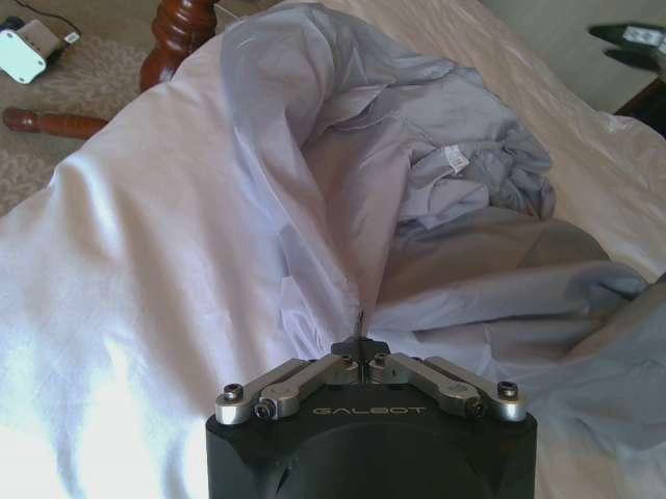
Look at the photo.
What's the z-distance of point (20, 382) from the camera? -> Depth: 17.9 centimeters.
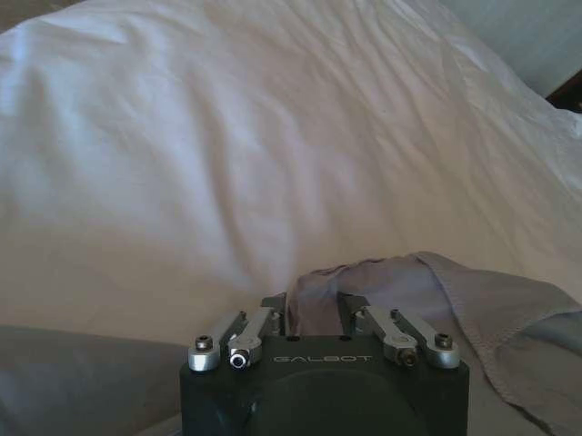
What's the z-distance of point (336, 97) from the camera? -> Depth: 38.5 centimeters.
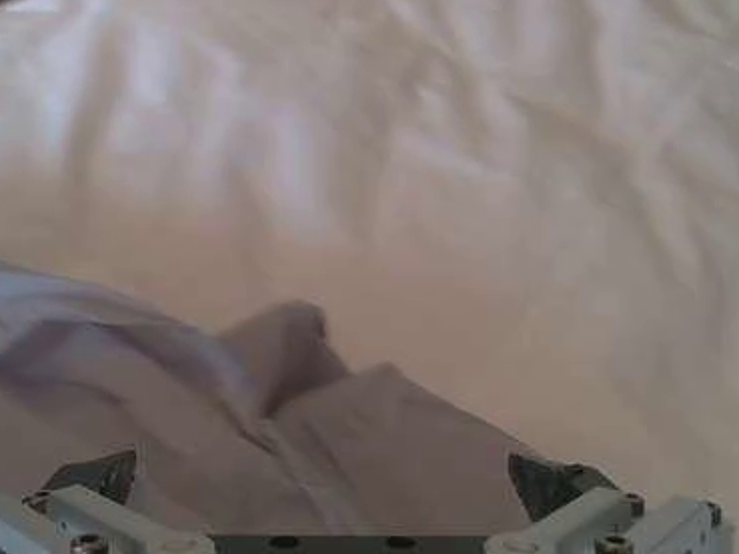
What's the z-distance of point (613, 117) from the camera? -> Depth: 52.3 centimeters.
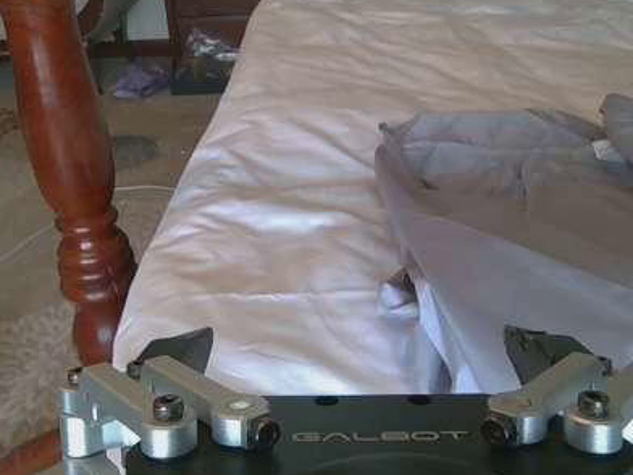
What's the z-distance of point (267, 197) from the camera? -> Depth: 64.3 centimeters.
